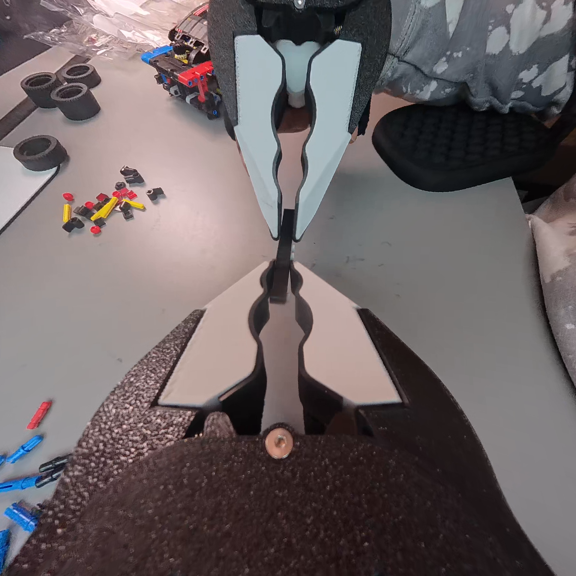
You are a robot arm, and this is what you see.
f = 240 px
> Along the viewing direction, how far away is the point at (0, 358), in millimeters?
The point at (0, 358) sits about 174 mm away.
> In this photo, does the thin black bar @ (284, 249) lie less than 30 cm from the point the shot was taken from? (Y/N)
Y
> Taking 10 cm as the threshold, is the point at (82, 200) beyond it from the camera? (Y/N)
Y
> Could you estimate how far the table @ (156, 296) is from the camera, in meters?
0.195 m, roughly.
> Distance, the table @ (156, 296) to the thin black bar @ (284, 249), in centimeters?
About 12.0 cm apart.
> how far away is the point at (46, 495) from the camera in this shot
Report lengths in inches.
Close to 5.4 in.
